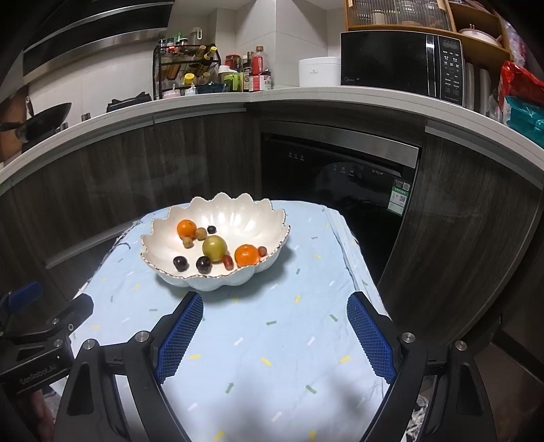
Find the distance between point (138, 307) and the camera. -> Depth: 0.287 m.
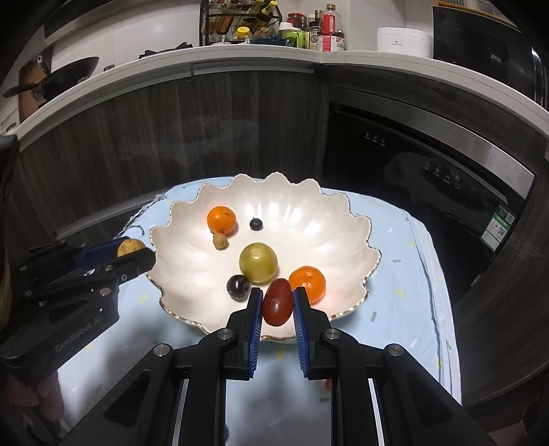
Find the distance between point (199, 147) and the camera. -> Depth: 0.522 m.
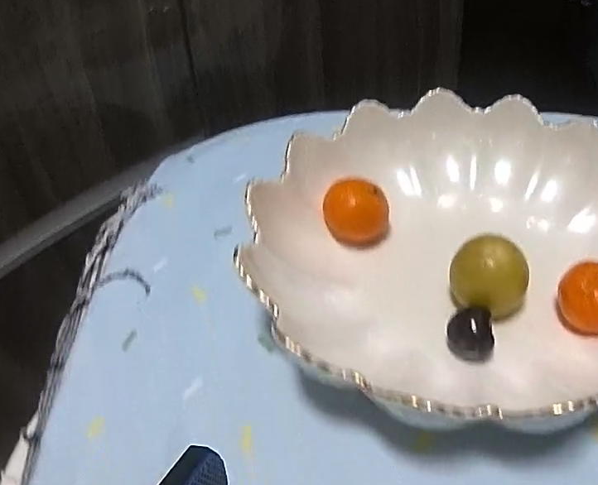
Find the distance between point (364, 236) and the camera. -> Depth: 0.339 m.
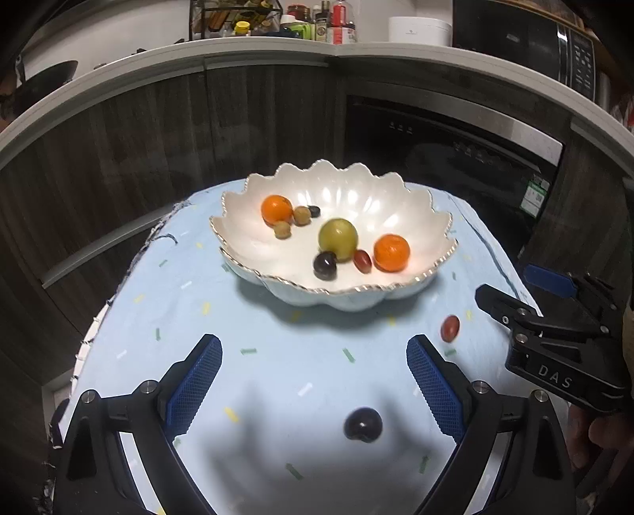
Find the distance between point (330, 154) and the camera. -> Depth: 0.734 m.
